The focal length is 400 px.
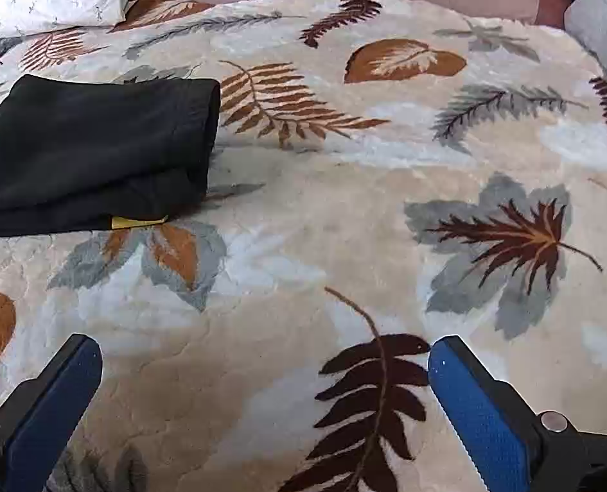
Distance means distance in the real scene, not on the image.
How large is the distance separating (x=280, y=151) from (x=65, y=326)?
205 mm

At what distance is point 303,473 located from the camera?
0.540 ft

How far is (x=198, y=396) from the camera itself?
0.606 ft

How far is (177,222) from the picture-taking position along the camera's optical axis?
26.1 cm

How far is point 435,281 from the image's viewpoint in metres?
0.232

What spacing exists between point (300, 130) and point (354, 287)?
0.157m

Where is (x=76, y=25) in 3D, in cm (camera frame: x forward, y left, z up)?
(48.0, 35.5, 35.1)

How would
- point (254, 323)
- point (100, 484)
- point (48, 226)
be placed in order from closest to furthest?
point (100, 484)
point (254, 323)
point (48, 226)

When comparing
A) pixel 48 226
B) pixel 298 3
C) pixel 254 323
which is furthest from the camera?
pixel 298 3

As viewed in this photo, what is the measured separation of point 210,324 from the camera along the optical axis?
0.693 ft

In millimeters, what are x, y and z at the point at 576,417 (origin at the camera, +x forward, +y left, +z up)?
(169, -157, -99)

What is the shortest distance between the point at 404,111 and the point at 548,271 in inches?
7.77

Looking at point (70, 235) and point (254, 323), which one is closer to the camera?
point (254, 323)

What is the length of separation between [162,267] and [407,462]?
180mm

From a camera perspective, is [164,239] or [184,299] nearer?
[184,299]

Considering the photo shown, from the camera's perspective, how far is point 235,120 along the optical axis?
13.18 inches

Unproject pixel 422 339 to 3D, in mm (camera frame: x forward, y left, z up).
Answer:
(207, -66, -52)

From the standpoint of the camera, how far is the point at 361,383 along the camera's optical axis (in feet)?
0.630

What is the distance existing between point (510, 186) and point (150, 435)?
0.304 metres

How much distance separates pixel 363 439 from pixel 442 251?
131mm

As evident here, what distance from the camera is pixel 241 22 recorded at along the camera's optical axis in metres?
0.491

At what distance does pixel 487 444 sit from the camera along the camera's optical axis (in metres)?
0.079

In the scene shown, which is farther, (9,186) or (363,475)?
(9,186)
